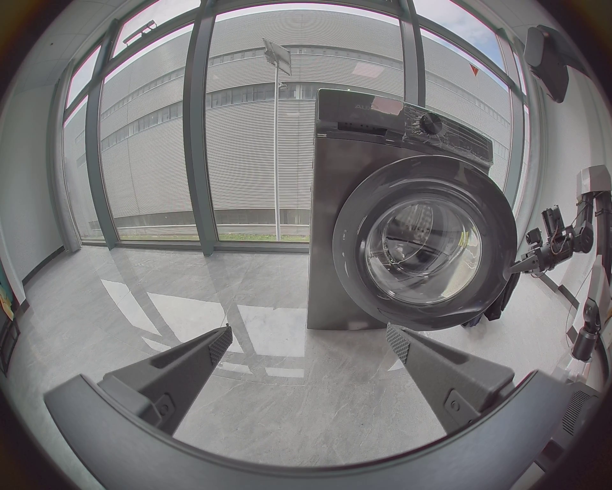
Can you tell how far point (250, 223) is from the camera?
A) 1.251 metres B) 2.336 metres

A) 1.251 metres

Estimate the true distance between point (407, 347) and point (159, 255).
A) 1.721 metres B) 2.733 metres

A) 1.721 metres

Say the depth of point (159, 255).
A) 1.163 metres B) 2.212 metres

A) 1.163 metres

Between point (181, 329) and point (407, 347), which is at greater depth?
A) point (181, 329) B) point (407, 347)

A) point (181, 329)

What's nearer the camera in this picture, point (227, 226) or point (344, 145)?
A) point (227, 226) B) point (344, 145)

B) point (344, 145)

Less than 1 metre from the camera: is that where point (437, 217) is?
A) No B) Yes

B) Yes

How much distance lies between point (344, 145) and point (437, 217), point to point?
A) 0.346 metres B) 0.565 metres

A) 0.346 metres

